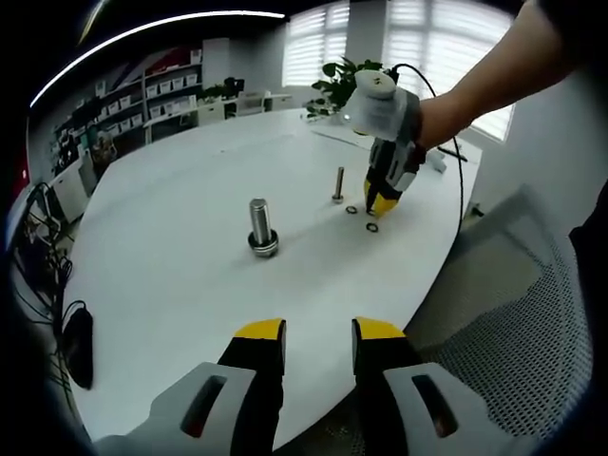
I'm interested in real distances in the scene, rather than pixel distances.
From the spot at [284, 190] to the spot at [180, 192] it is 22.3 cm.
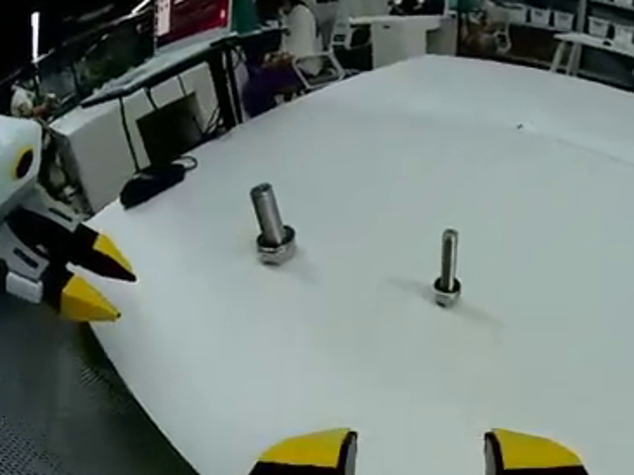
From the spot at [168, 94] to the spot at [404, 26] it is 270.6 cm.
